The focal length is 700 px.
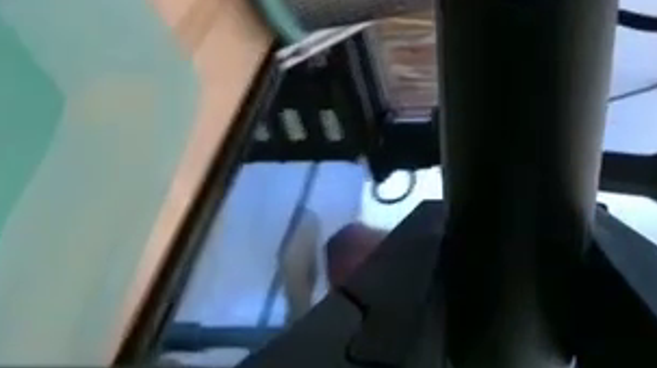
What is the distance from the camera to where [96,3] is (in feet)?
1.285

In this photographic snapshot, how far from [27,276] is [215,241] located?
180 mm

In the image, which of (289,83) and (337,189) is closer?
(289,83)

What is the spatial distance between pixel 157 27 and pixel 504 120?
0.406 meters

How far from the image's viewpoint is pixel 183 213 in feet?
1.579

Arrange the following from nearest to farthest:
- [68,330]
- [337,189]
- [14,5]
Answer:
[14,5] < [68,330] < [337,189]

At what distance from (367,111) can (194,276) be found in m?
0.359

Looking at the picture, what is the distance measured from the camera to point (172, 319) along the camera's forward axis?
0.466 m

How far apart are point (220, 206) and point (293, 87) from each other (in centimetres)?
27.6

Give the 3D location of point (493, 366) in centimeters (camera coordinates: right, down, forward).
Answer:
(2.1, 2.3, 8.8)

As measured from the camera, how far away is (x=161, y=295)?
0.455m

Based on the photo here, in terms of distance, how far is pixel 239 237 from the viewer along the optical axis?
0.598 metres

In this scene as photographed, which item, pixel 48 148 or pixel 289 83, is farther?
pixel 289 83

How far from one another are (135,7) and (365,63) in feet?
1.265

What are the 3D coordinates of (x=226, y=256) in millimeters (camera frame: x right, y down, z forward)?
(-75, 54, 563)

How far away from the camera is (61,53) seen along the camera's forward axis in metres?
0.369

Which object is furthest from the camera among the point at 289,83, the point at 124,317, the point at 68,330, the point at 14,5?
the point at 289,83

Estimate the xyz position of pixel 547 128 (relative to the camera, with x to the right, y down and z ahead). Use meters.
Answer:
(0.023, -0.006, 0.070)

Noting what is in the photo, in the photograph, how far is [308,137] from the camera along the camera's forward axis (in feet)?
2.656

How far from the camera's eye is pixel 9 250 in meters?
0.343

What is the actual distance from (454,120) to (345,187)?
782 mm

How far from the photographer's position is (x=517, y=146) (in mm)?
72
